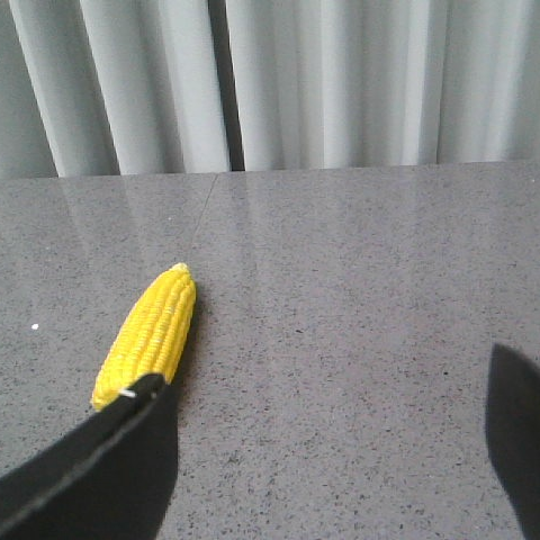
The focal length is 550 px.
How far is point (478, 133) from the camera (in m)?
0.777
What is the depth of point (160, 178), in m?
0.762
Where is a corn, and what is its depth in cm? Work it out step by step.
Position in the image: (149, 343)
Edges: (121, 327), (180, 356)
Span in the image = √((180 − 121)² + (356 − 327)²) = 66 px
Physical span ≈ 4.7 cm
Distance = focal length × physical span / span in the image = 550 × 4.7 / 66 = 39.2 cm
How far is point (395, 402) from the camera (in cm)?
39.9
